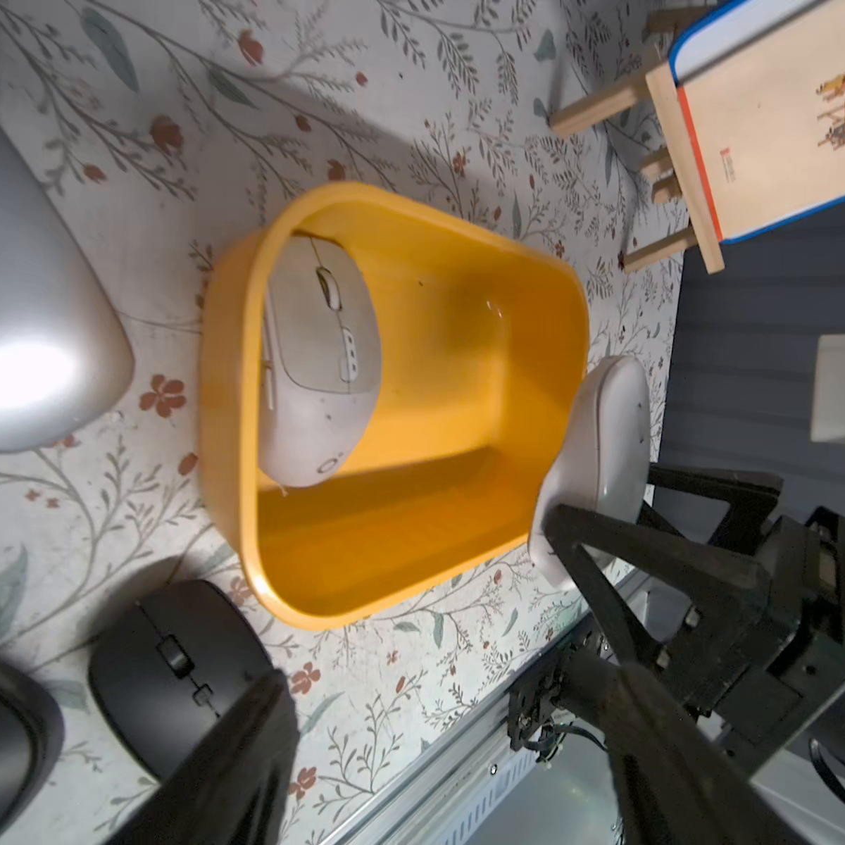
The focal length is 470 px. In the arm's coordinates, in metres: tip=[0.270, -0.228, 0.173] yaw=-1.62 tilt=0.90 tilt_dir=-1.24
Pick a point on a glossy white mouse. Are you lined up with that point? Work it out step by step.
Glossy white mouse: pixel (322, 341)
Going straight down, the gripper lands at: (228, 551)
Error right in the image ≈ 0.051 m
Error up in the image ≈ 0.063 m
Image right, in the arm's axes = (cos(yaw), sin(yaw)) = (cos(-1.62), sin(-1.62)) = (-0.049, -0.999)
Image up, in the arm's axes = (-sin(yaw), cos(yaw)) = (0.999, -0.049)
Move = error right × image right + error up × image up = 0.051 × (-0.049, -0.999) + 0.063 × (0.999, -0.049) = (0.060, -0.054) m
New position = tip + move = (0.270, -0.228) + (0.060, -0.054) = (0.330, -0.282) m
Distance to move = √(0.060² + (-0.054)²) = 0.081 m
Lined up (within 0.02 m)? 0.081 ≥ 0.02, so no
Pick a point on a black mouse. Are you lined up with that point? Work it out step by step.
Black mouse: pixel (182, 655)
Going straight down, the gripper lands at: (228, 551)
Error right in the image ≈ -0.003 m
Error up in the image ≈ -0.054 m
Image right, in the arm's axes = (cos(yaw), sin(yaw)) = (cos(-1.62), sin(-1.62)) = (-0.049, -0.999)
Image up, in the arm's axes = (-sin(yaw), cos(yaw)) = (0.999, -0.049)
Move = error right × image right + error up × image up = -0.003 × (-0.049, -0.999) + (-0.054) × (0.999, -0.049) = (-0.054, 0.006) m
New position = tip + move = (0.270, -0.228) + (-0.054, 0.006) = (0.216, -0.222) m
Distance to move = √((-0.054)² + 0.006²) = 0.054 m
Lined up (within 0.02 m)? 0.054 ≥ 0.02, so no
